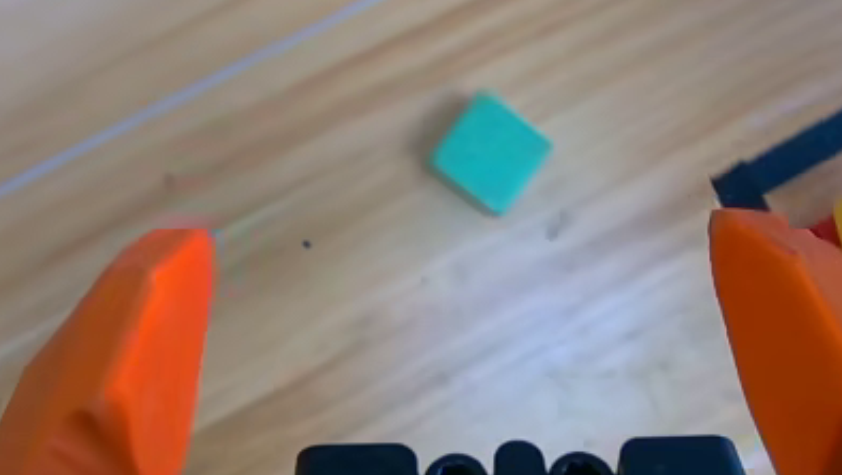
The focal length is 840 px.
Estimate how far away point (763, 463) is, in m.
0.41
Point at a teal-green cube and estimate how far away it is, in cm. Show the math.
Position in the image: (490, 152)
Opposite edges: (463, 191), (518, 117)
Apparent size = sqrt((518 - 463)^2 + (191 - 117)^2) = 92 px
Actual size ≈ 4.0 cm
Distance = focal length * actual size / apparent size = 840 * 4.0 / 92 = 36.5 cm
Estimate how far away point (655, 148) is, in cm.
41.1
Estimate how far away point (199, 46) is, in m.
0.40
